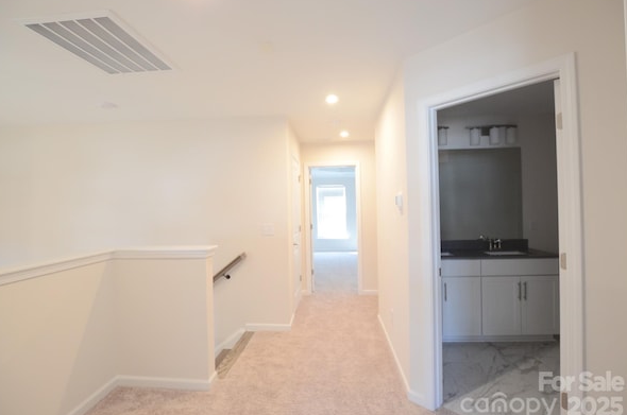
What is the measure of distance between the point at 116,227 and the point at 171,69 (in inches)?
92.7

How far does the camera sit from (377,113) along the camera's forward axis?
3296 mm

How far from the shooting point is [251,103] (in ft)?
9.50

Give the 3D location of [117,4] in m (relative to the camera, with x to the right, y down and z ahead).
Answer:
(-1.07, -1.10, 1.44)

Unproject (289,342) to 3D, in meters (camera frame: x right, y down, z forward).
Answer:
(-0.27, 1.51, 2.97)

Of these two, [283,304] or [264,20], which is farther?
[283,304]

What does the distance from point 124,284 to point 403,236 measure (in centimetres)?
235

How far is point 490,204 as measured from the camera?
3.42 meters

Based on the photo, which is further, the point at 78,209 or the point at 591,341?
the point at 78,209

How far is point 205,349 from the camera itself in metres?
2.18

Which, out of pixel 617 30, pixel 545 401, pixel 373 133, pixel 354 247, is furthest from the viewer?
pixel 354 247

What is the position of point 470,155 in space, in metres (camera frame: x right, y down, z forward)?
(1.99, -0.66, 3.44)

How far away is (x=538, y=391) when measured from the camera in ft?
6.97

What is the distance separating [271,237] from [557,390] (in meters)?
2.92

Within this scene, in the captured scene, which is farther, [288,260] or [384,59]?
[288,260]

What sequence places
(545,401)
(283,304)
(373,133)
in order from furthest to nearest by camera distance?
(373,133), (283,304), (545,401)

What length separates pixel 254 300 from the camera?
3321 mm

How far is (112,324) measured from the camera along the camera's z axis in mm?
2170

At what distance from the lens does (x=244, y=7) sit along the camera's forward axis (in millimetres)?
1490

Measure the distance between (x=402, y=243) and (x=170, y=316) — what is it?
2018 mm

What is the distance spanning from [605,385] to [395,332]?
1.41 metres

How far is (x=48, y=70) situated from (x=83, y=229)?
213cm

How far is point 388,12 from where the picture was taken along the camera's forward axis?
1.56m
